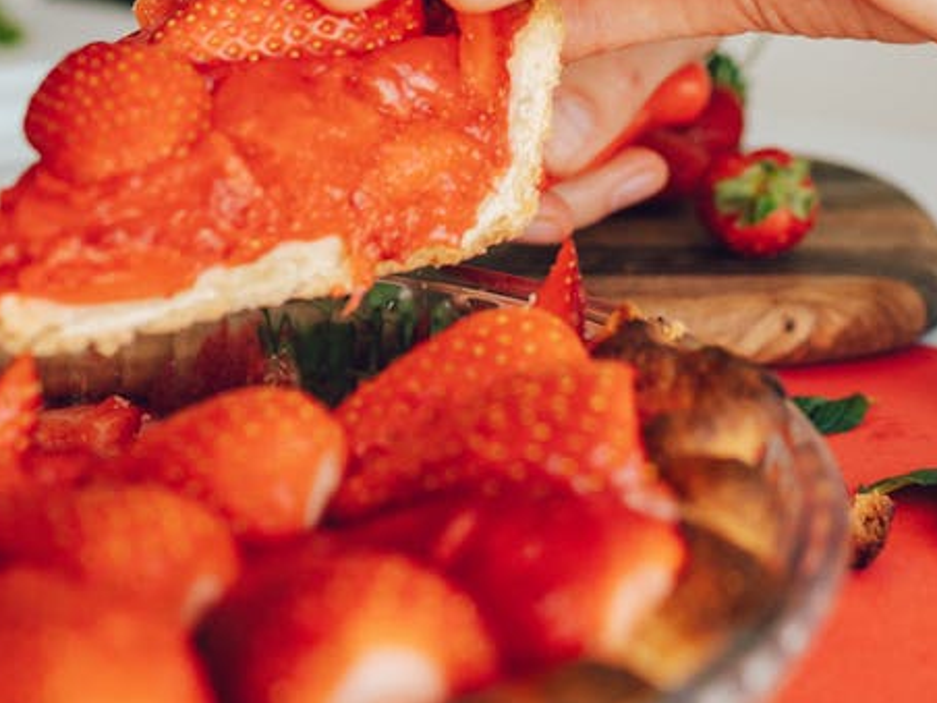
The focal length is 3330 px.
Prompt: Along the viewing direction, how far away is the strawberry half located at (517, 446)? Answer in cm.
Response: 59.1 cm.

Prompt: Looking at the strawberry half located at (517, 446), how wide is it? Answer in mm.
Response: 30 mm.

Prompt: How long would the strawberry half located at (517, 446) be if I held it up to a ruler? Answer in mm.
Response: 54 mm.

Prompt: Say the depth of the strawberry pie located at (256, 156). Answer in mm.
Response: 678 mm.

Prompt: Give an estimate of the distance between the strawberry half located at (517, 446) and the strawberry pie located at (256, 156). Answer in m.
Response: 0.112 m.

